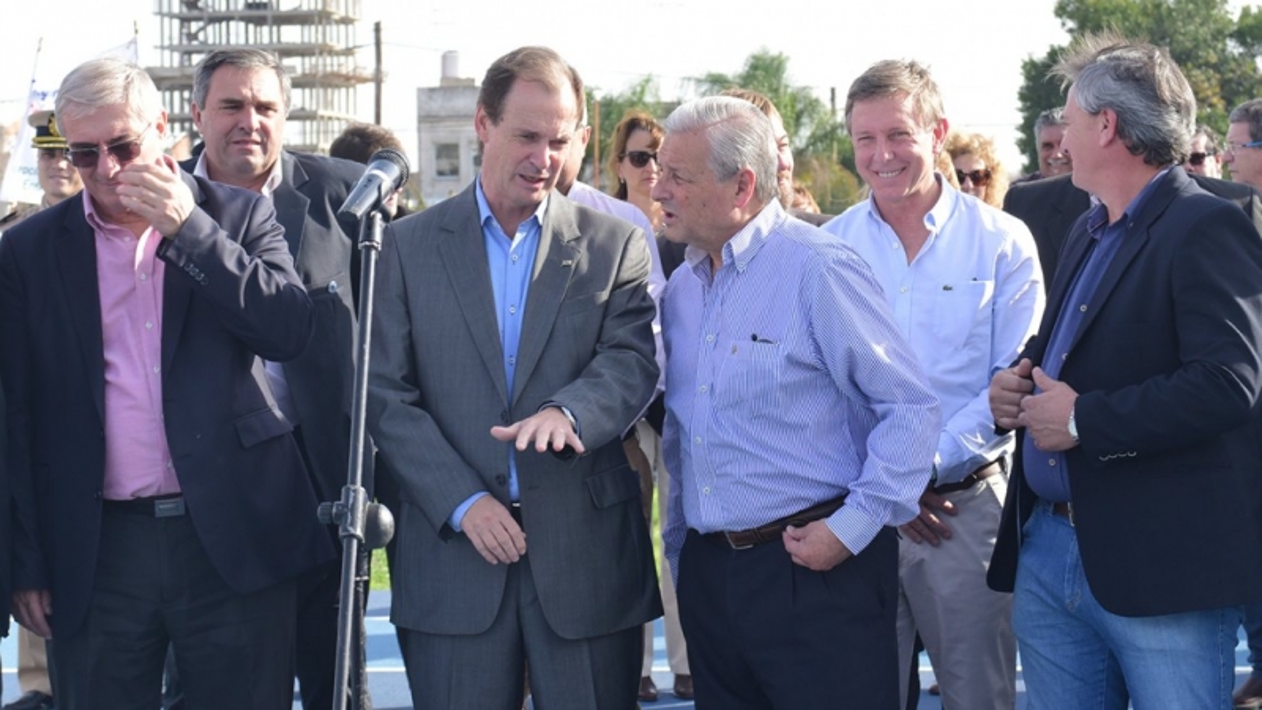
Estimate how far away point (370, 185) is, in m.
4.023
